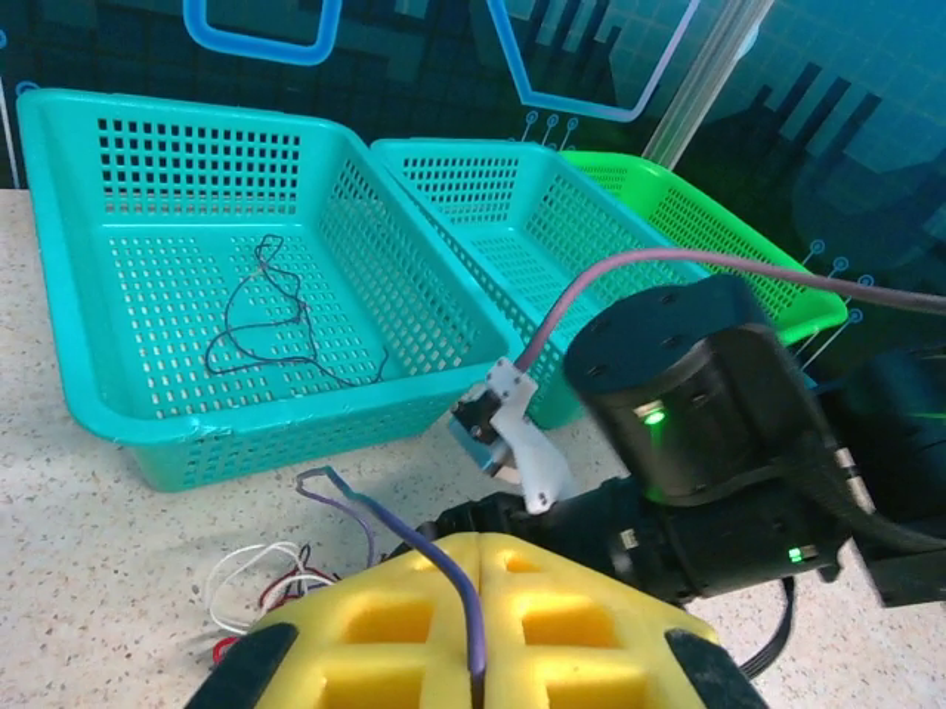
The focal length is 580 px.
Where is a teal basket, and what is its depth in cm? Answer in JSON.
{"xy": [158, 192], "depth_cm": 50.0}
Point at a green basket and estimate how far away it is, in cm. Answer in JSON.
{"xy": [677, 210], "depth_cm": 84.8}
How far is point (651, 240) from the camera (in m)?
0.614
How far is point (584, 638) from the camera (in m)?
0.072
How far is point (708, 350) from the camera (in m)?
0.176
